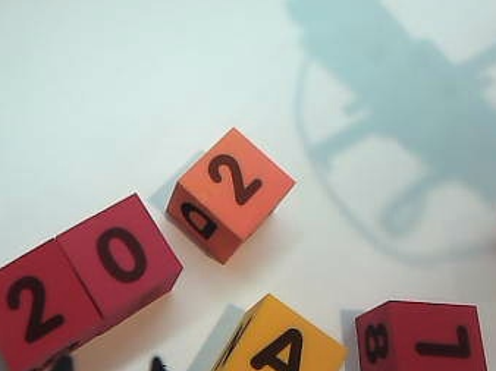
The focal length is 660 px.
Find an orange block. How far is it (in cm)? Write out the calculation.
Location: (232, 189)
Edge pixels: (189, 236), (264, 152)
Size in pixels = sqrt((264 - 189)^2 + (236 - 152)^2) = 113 px
Physical size ≈ 7.1 cm
Depth = focal length * physical size / size in pixels = 660 * 7.1 / 113 = 41.5 cm
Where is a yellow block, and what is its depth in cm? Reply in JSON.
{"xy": [276, 362], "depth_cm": 34.2}
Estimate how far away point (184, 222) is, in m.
0.411
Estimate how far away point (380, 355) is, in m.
0.371
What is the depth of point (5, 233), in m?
0.403
